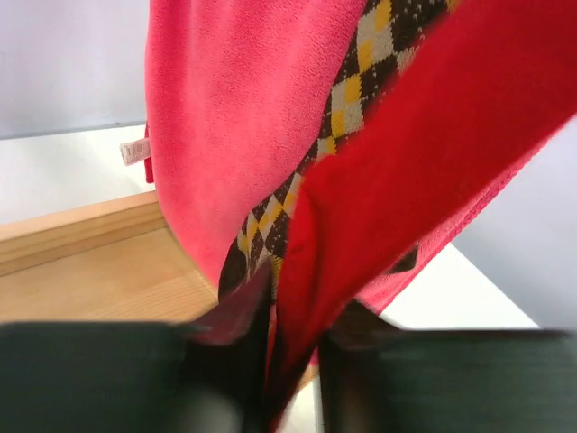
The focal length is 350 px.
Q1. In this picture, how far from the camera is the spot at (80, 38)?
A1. about 398 mm

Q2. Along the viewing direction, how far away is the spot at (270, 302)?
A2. about 104 mm

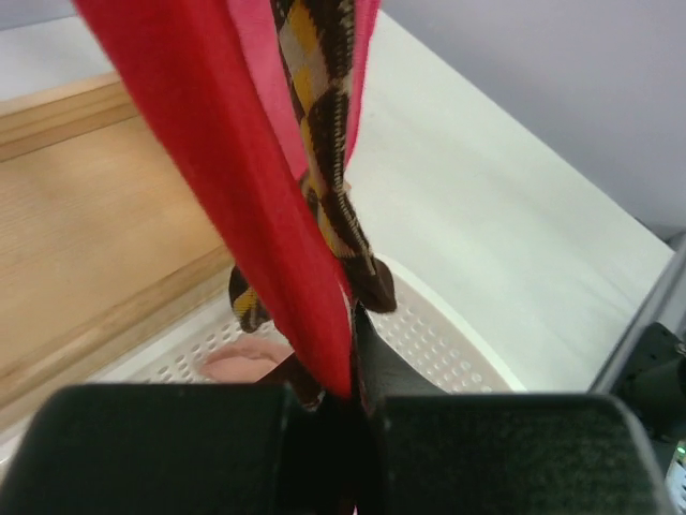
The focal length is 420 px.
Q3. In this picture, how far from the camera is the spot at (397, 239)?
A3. about 447 mm

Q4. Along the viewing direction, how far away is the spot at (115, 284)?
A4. about 347 mm

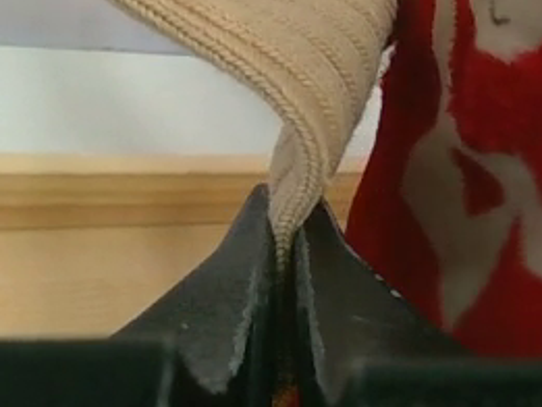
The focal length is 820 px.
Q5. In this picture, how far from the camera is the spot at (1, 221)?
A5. about 464 mm

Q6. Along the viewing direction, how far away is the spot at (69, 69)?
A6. about 600 mm

